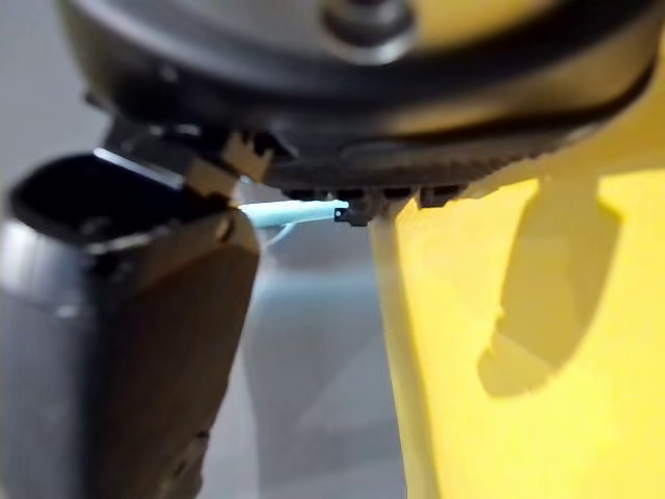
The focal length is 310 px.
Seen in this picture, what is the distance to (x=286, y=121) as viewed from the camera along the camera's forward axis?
51 mm

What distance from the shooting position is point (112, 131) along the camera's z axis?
0.182ft

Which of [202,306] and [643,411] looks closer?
[202,306]

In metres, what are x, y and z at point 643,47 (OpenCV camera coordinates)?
(0.043, -0.030, 0.043)

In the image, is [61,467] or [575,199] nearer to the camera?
[61,467]

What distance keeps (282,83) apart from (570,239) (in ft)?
0.34

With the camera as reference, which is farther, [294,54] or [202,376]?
[202,376]

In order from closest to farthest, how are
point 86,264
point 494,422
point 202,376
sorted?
point 86,264, point 202,376, point 494,422

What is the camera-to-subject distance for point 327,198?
4.25 inches

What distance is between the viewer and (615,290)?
0.09 meters

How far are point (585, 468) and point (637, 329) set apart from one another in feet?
0.18

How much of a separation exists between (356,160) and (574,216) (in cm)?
8.1

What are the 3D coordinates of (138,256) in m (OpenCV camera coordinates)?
(-0.029, 0.000, 0.046)

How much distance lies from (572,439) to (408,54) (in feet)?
0.44

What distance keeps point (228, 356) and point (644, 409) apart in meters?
0.11

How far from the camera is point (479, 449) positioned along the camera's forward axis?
0.17 m

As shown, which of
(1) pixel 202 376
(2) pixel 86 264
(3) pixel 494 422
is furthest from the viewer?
(3) pixel 494 422

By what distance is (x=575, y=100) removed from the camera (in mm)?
47

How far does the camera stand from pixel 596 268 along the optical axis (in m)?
0.10

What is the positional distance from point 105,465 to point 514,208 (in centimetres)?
13.9

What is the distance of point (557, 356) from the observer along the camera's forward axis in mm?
113

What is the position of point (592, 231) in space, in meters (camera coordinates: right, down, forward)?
(0.077, -0.007, 0.096)

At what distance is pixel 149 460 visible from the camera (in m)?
0.06
